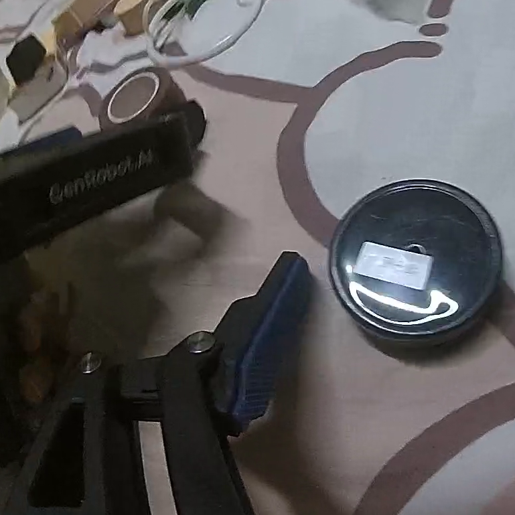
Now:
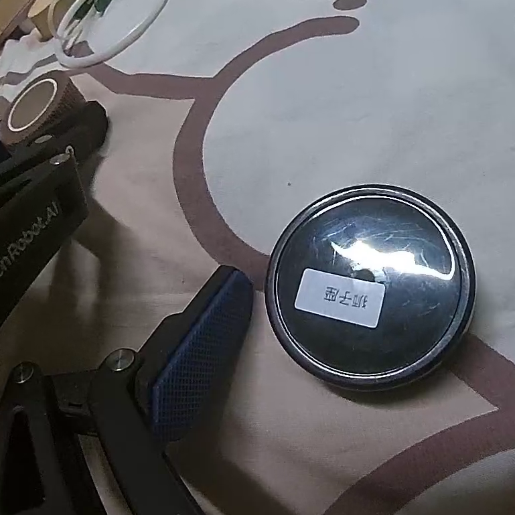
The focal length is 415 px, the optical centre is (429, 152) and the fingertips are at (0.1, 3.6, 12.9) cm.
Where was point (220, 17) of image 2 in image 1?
[315, 32]
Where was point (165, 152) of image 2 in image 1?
[268, 147]
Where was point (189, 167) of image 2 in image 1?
[291, 160]
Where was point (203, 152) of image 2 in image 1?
[305, 149]
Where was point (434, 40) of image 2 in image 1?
[506, 68]
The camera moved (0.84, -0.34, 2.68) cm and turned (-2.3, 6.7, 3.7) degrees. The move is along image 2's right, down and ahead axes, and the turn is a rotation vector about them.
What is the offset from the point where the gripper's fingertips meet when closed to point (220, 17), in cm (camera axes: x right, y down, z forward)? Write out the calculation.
Same point in image 1: (315, 32)
Lens distortion: too large to triangulate
Depth ≈ 16.2 cm
Right of the camera ≈ -9.4 cm
Down from the camera ≈ -6.1 cm
From the fingertips = (right, down, depth) − fingertips = (-9.4, -6.1, 16.2) − (0.1, 3.6, 12.9) = (-9.5, -9.7, 3.3) cm
Would the fingertips close on that exact spot? no
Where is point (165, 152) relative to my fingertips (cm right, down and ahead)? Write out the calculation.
Same point in image 1: (268, 147)
Lens distortion: too large to triangulate
Depth ≈ 12.0 cm
Right of the camera ≈ -9.0 cm
Down from the camera ≈ 0.0 cm
From the fingertips = (right, down, depth) − fingertips = (-9.0, 0.0, 12.0) − (0.1, 3.6, 12.9) = (-9.1, -3.6, -0.9) cm
Would the fingertips close on that exact spot? no
